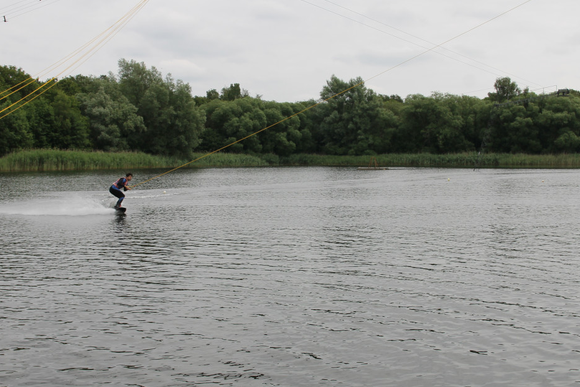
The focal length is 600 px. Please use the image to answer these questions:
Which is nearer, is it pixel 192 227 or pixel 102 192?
pixel 192 227

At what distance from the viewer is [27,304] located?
39.8 ft

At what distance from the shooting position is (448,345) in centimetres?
949

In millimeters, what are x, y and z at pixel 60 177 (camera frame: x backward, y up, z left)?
(-58442, 1590, 22326)

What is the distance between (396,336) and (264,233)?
12920 mm

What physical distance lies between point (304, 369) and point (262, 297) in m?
4.26

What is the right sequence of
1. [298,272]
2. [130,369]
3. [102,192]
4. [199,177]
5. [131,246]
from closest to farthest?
[130,369] < [298,272] < [131,246] < [102,192] < [199,177]

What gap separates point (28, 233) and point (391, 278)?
47.9 feet

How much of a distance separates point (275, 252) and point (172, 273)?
397cm

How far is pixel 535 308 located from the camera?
38.2 ft

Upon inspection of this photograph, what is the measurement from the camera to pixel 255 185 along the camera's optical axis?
52505 millimetres

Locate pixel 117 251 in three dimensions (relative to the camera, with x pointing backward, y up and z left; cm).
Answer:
(-1860, -180, 533)

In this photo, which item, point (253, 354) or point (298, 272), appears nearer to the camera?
point (253, 354)

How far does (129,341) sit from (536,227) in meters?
18.8

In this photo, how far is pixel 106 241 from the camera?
2064 centimetres

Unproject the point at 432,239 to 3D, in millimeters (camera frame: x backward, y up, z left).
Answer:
(-20644, -1592, -4889)

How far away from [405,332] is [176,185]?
42674 millimetres

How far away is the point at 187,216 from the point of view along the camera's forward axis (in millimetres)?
28489

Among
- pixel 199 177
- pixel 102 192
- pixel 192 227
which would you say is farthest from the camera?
pixel 199 177

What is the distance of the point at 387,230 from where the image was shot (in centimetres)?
2320

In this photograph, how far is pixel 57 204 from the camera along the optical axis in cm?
3258

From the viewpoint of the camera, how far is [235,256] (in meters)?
17.6

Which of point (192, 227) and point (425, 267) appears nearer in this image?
point (425, 267)
